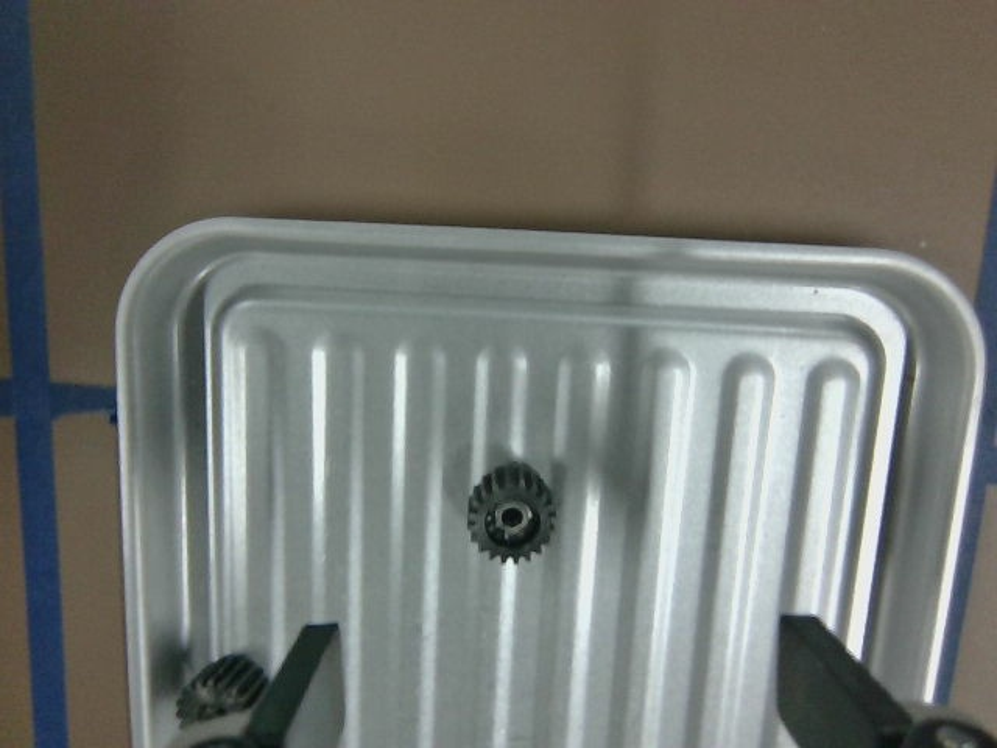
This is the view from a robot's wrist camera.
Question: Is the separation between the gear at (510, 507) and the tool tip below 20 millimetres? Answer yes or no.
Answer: no

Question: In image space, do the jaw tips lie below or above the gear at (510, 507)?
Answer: below

